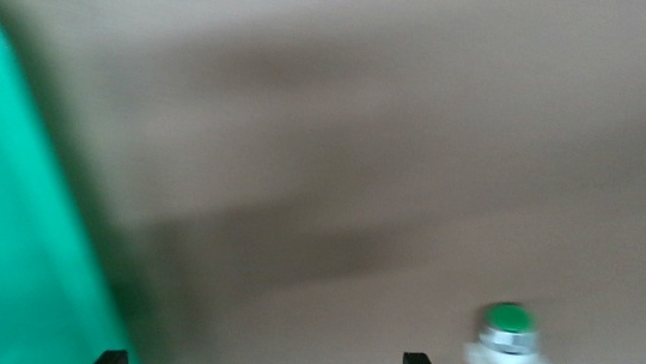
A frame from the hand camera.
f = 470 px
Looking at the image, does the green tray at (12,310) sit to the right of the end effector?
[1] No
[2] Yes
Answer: 1
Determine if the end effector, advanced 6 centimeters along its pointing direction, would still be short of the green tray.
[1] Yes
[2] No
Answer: 1
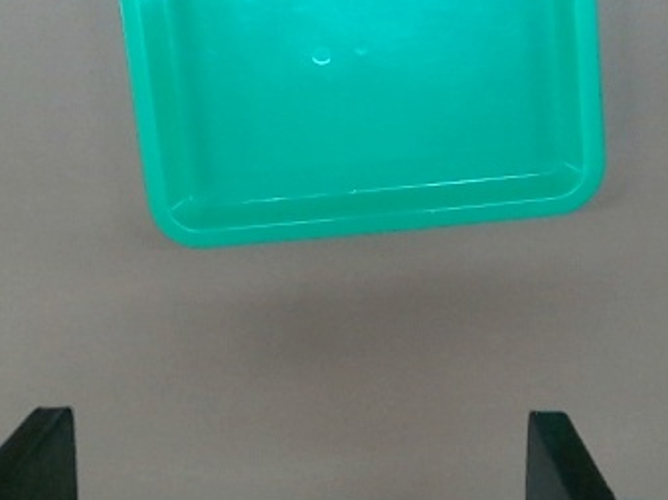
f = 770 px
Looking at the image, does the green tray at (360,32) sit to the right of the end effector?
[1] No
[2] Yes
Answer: 2
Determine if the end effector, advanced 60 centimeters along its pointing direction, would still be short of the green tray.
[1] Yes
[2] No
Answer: 2
